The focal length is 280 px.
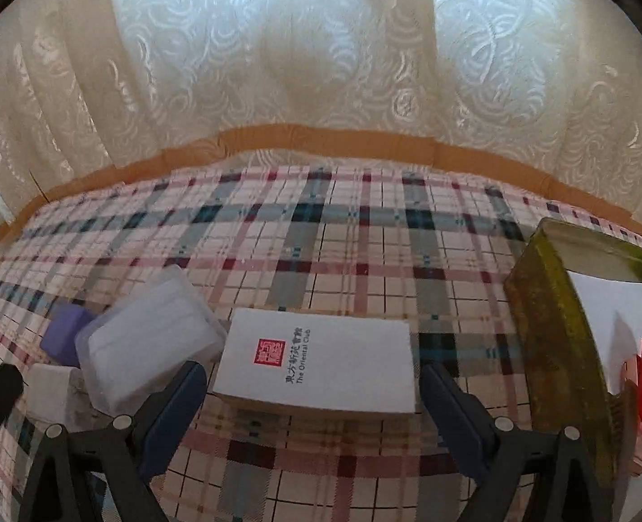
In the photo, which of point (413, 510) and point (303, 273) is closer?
point (413, 510)

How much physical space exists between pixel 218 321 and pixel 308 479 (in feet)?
0.306

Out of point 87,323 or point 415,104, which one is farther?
point 415,104

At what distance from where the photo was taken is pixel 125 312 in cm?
12.2

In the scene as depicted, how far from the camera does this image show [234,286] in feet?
0.523

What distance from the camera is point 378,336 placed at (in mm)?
105

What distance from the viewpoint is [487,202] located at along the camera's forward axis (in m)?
0.218

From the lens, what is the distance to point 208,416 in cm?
10.5

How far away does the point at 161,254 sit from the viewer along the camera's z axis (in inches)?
7.22

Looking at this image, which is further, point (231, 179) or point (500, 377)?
point (231, 179)

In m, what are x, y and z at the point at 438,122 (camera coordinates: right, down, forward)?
(0.110, -0.132, 0.220)

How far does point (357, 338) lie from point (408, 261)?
8.3 centimetres

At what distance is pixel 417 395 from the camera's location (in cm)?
11.1

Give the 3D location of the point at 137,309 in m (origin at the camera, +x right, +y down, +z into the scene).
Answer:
(-0.099, 0.024, 0.125)

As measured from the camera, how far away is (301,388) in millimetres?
92

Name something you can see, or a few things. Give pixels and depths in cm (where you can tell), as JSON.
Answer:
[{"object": "small white block", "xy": [50, 397]}, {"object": "purple box", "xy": [64, 332]}, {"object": "clear plastic case", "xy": [146, 341]}, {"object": "open gold tin", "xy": [561, 332]}, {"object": "red seal", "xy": [270, 353], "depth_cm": 10.2}]

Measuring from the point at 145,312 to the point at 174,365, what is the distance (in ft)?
0.124

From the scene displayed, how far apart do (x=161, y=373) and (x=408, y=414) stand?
4.18 inches
